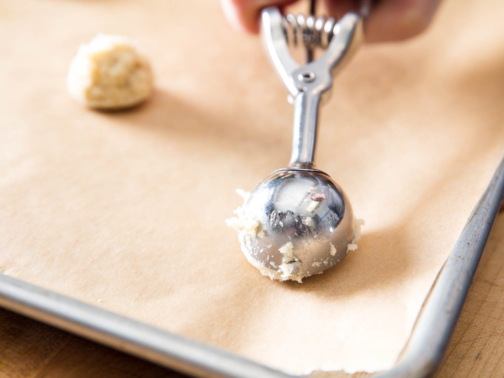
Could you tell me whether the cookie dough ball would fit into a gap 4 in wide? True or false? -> true
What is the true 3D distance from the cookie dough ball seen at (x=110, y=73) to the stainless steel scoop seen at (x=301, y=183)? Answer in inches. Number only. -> 6
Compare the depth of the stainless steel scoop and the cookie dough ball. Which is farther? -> cookie dough ball
